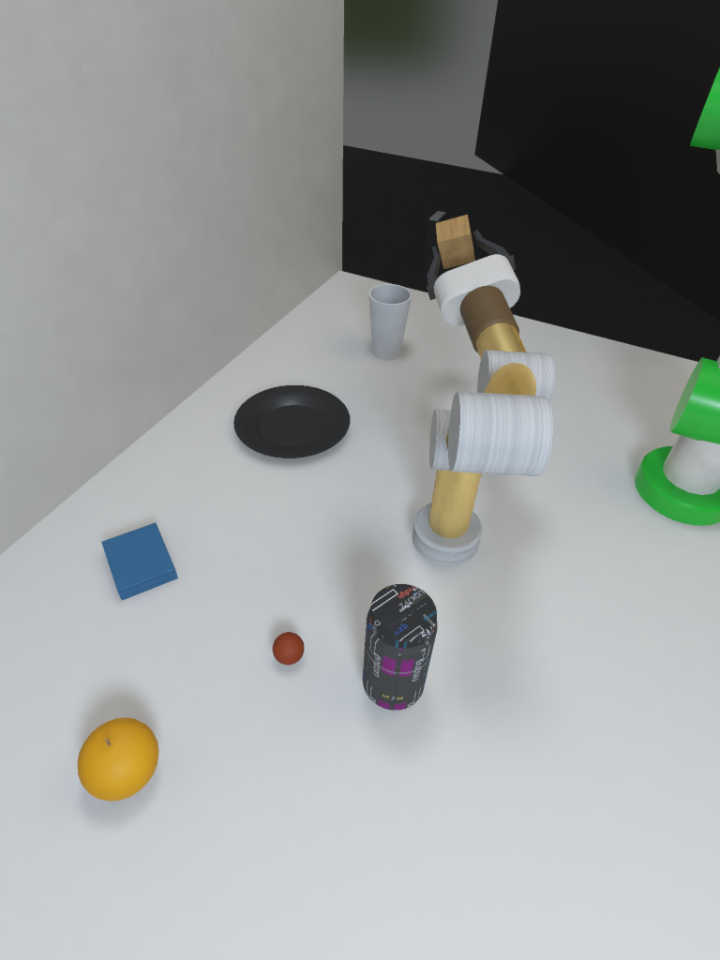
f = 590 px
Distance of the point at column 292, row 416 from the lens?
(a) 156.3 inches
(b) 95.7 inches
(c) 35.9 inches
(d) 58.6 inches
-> (c) 35.9 inches
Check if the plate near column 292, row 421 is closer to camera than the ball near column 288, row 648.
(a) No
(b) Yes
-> (a) No
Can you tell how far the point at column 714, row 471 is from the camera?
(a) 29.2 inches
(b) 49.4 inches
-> (a) 29.2 inches
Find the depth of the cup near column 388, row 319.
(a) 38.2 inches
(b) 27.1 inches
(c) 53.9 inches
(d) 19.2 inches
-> (a) 38.2 inches
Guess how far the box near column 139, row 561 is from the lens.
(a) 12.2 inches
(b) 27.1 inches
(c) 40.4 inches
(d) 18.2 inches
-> (b) 27.1 inches
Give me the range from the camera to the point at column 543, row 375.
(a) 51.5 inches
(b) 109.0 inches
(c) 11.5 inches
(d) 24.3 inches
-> (d) 24.3 inches
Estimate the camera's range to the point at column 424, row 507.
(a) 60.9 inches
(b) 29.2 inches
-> (b) 29.2 inches
